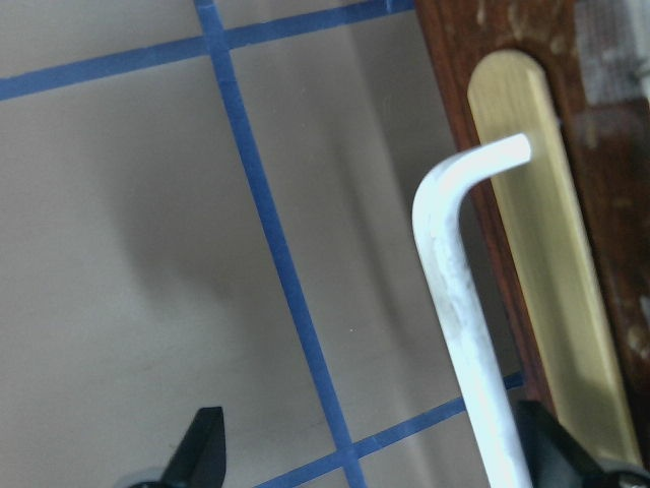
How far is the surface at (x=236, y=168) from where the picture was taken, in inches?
Roughly 10.0 in
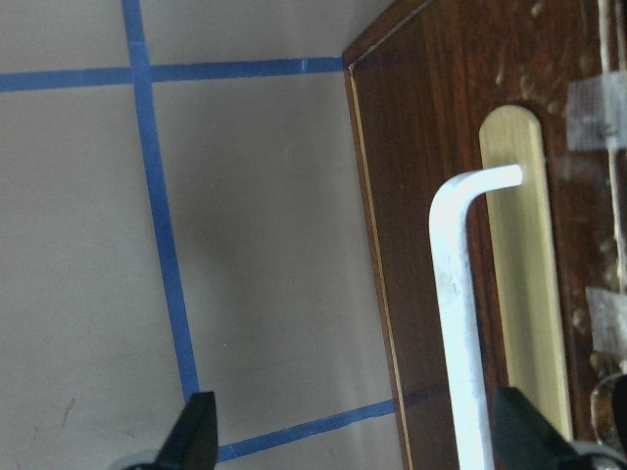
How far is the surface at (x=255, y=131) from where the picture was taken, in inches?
Roughly 11.6 in
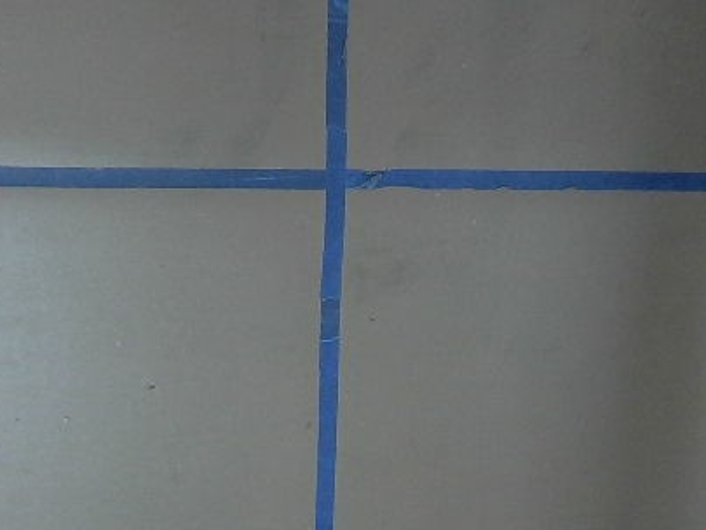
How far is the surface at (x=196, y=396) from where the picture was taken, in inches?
Roughly 17.2 in
